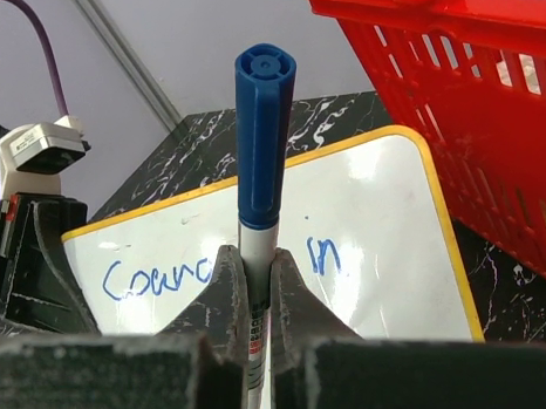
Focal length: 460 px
Say how far the spot at pixel (39, 250) is from the spot at pixel (32, 149).
[a] 7.8 centimeters [b] 13.2 centimeters

a

Which one's nearer, the spot at pixel (502, 205) or the spot at pixel (39, 250)?
[a] the spot at pixel (502, 205) [b] the spot at pixel (39, 250)

a

distance the spot at pixel (502, 205) and the spot at pixel (84, 273)
[a] 7.0 centimeters [b] 14.7 centimeters [c] 30.8 centimeters [d] 64.7 centimeters

c

what depth is the spot at pixel (84, 273) at
[a] 16.5 centimeters [b] 7.6 centimeters [c] 35.7 centimeters [d] 3.5 centimeters

c

Which one is deeper in the image, the spot at pixel (395, 234) or the spot at pixel (110, 291)?
[a] the spot at pixel (395, 234) [b] the spot at pixel (110, 291)

b

Estimate the true distance between the spot at pixel (395, 234) and the spot at pixel (48, 260).
[a] 25.7 centimeters [b] 50.2 centimeters

a

Find the depth of the spot at pixel (48, 260).
[a] 34.8 centimeters [b] 20.7 centimeters

a

Find the depth of the spot at pixel (32, 149).
[a] 19.4 centimeters [b] 34.7 centimeters

b

